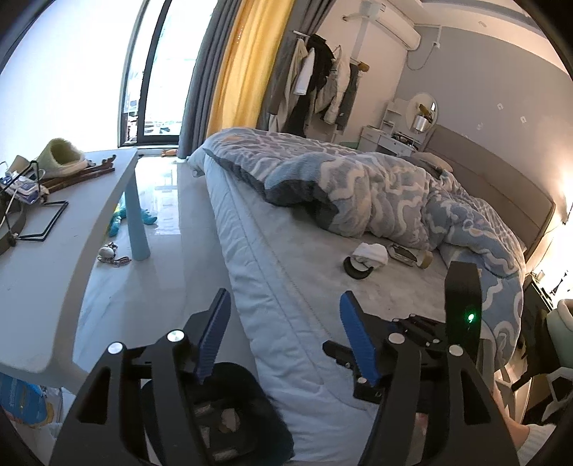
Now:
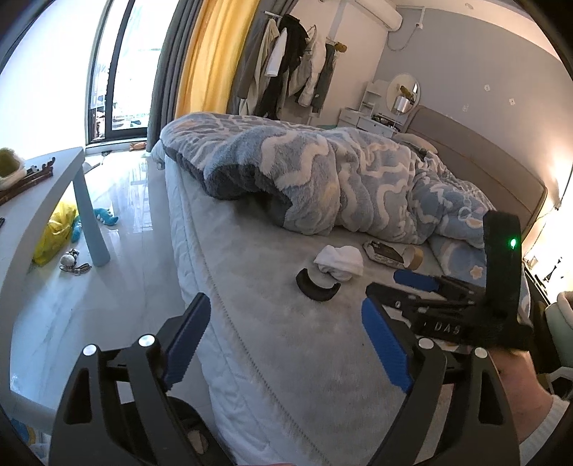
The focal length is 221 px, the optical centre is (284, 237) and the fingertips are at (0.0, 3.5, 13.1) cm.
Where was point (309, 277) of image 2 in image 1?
[351, 263]
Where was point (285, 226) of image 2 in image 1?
[330, 228]
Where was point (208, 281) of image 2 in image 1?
[277, 264]
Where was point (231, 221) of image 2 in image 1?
[290, 222]
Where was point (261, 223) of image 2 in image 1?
[311, 225]
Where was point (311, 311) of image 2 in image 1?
[354, 285]
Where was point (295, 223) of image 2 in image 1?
[338, 226]
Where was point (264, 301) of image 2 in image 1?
[322, 276]
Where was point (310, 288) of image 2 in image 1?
[352, 270]
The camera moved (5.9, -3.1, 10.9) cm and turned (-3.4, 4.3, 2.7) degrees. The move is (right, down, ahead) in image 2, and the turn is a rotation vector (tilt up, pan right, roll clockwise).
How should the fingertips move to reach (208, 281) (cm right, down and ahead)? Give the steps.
In image 1: (277, 264)
Lens distortion: too large to triangulate
Depth by eye: about 26.6 cm
Right of the camera: about -9.7 cm
Down from the camera: about 5.6 cm
Offset = (right, down, depth) - fingertips = (-9.7, 5.6, 26.6) - (0.0, 3.5, 13.1) = (-9.7, 2.1, 13.5) cm
Would closing now pinch that exact spot? no
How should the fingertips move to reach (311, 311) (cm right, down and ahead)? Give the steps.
In image 1: (354, 285)
Lens distortion: small
Corrected for the turn = (354, 285) rotated by (3.4, -4.3, -2.7) degrees = (337, 268)
Disparity in y = 268 - 311 = -43 px
Pixels from centre = 268 - 237 = 31 px
Depth = (focal length * move down - pixels from centre * move ahead) / disparity = (221 * (-3.1) - 31 * 10.9) / (-43) = (-685.1 - 337.9) / (-43) = -1023 / (-43) = 23.8 cm
Right of the camera: about 3.0 cm
Down from the camera: about 8.3 cm
Offset = (right, down, depth) - fingertips = (3.0, 8.3, 23.8) - (0.0, 3.5, 13.1) = (3.0, 4.8, 10.7) cm
Would closing now pinch that exact spot? no
